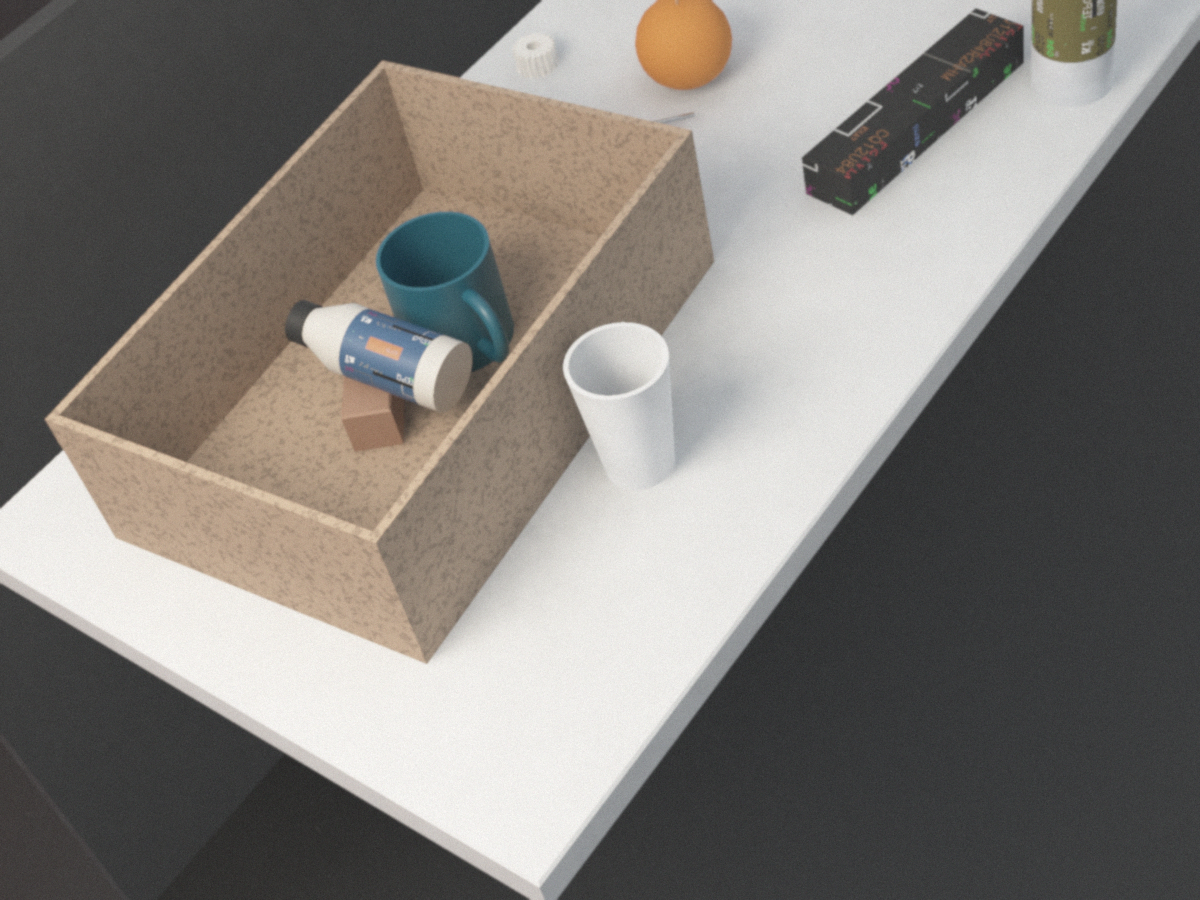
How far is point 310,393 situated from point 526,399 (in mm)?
224

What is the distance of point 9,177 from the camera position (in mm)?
1399

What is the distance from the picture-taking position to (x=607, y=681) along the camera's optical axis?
107.6 centimetres

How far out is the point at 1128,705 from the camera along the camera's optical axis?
1.819m

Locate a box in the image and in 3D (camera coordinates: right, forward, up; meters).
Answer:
(913,111), at (0.228, 1.318, 0.246)

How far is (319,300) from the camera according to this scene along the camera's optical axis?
1.335 metres

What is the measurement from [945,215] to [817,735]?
0.730m

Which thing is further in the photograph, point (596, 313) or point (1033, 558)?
point (1033, 558)

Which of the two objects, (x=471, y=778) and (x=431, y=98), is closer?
(x=471, y=778)

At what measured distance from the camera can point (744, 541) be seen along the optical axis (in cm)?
112.8

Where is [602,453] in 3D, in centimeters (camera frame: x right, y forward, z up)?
(0.2, 115.2, -0.2)

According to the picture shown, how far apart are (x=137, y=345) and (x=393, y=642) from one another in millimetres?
265

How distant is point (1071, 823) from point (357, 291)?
0.889 m

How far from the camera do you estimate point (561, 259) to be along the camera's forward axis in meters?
1.328

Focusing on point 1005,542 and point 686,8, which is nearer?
point 686,8

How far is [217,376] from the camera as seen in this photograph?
1.259 meters

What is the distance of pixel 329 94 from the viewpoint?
165.7cm

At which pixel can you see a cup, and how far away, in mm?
(631, 417), 1109 mm

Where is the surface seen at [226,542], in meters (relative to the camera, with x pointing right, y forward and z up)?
(-0.233, 1.130, -0.058)
